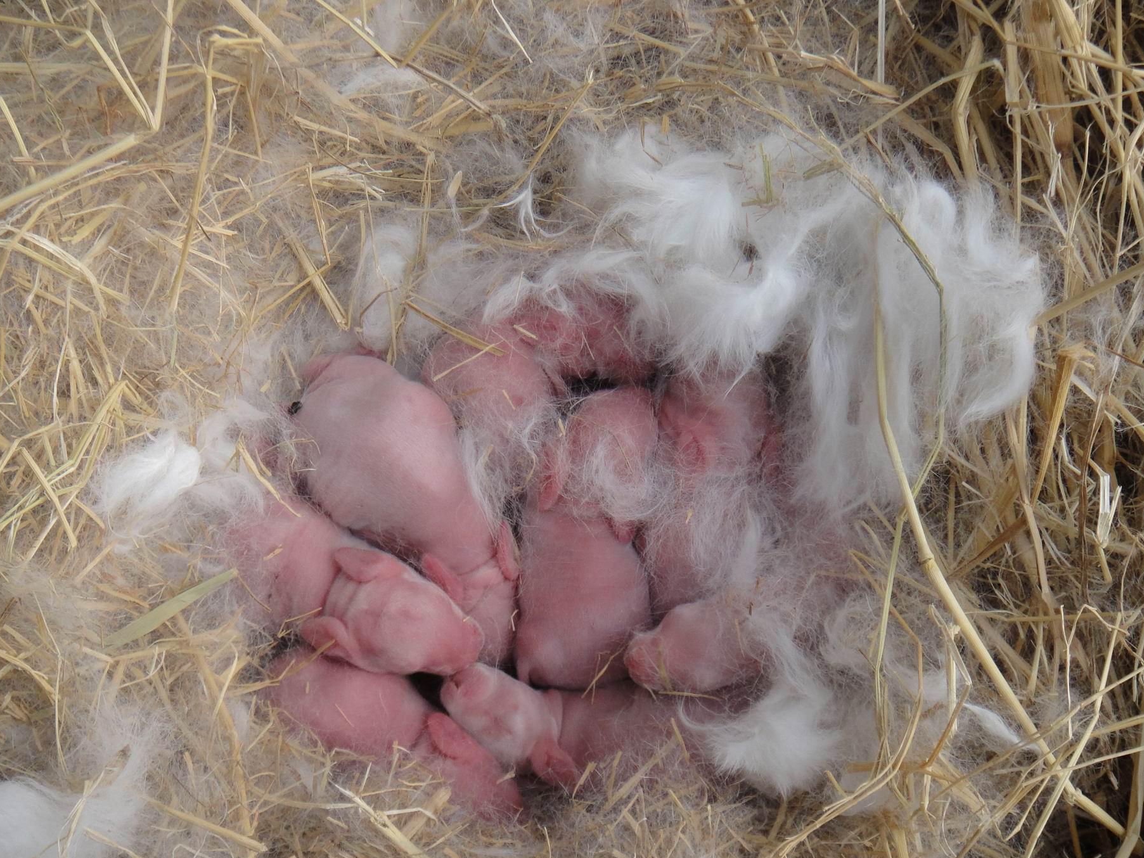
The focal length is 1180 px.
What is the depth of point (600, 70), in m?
0.32
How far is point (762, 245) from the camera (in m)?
0.30
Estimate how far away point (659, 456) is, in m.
0.33
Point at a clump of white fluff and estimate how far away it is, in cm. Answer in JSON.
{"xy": [817, 291], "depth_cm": 30.0}
